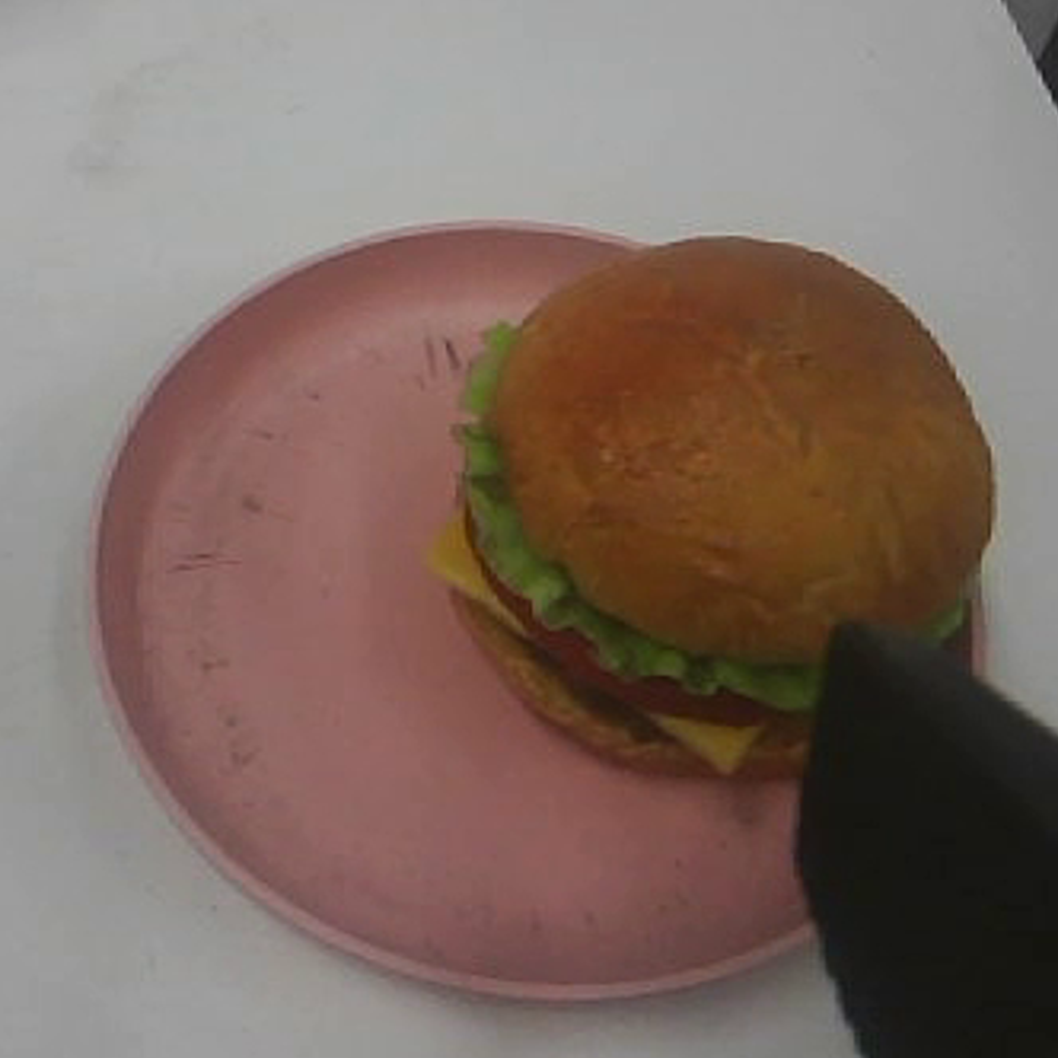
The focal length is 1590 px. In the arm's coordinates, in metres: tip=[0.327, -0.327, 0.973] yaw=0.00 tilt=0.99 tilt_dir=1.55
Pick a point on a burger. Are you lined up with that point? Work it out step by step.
Burger: at (728, 495)
Spot straight below the gripper: below the picture
Offset right in the picture ≈ 0.080 m
Offset up in the picture ≈ 0.104 m
Picture right, in the arm's axes = (cos(yaw), sin(yaw)) = (cos(0.00), sin(0.00)) = (1.000, 0.000)
Picture up, in the arm's axes = (-sin(yaw), cos(yaw)) = (0.000, 1.000)
Move = offset right * picture right + offset up * picture up = 0.080 * (1.000, 0.000) + 0.104 * (0.000, 1.000) = (0.080, 0.104) m
Goal = tip + move = (0.327, -0.327) + (0.080, 0.104) = (0.407, -0.223) m
Length of the move = sqrt(0.080^2 + 0.104^2) = 0.131 m
Lined up (within 0.02 m)? 0.131 >= 0.02, so no
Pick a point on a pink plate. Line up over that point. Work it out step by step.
Pink plate: at (285, 686)
Spot straight below the gripper: below the picture
Offset right in the picture ≈ -0.001 m
Offset up in the picture ≈ 0.105 m
Picture right, in the arm's axes = (cos(yaw), sin(yaw)) = (cos(0.00), sin(0.00)) = (1.000, 0.000)
Picture up, in the arm's axes = (-sin(yaw), cos(yaw)) = (0.000, 1.000)
Move = offset right * picture right + offset up * picture up = -0.001 * (1.000, 0.000) + 0.105 * (0.000, 1.000) = (-0.001, 0.105) m
Goal = tip + move = (0.327, -0.327) + (-0.001, 0.105) = (0.326, -0.222) m
Length of the move = sqrt((-0.001)^2 + 0.105^2) = 0.105 m
Already lined up (within 0.02 m)? 0.105 >= 0.02, so no
